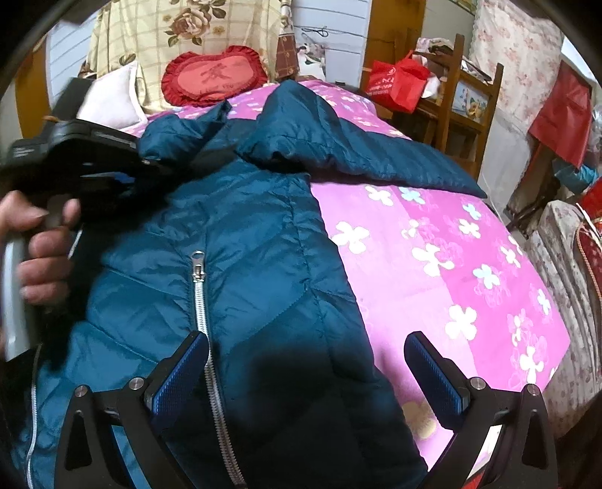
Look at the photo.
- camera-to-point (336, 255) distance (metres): 0.175
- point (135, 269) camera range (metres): 0.152
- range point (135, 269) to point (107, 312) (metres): 0.043
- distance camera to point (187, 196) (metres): 0.222
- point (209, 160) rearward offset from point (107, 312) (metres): 0.147
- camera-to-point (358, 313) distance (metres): 0.150
